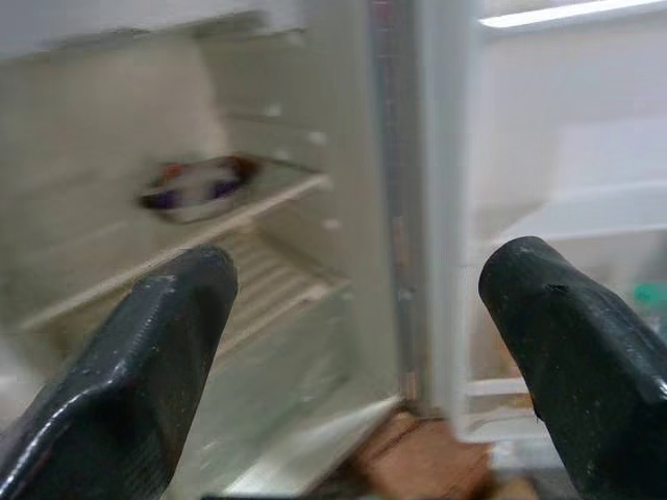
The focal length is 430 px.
Tell me how far it is between the point at (x=558, y=96) and the point at (x=643, y=307). [cm] Answer: 27.6
From the camera's point of view, which is nearer: the point at (x=385, y=178) or the point at (x=176, y=452)? Answer: point at (x=176, y=452)
For my depth test, please say which of the point at (x=144, y=27) and the point at (x=507, y=319) is the farther object. Answer: point at (x=144, y=27)
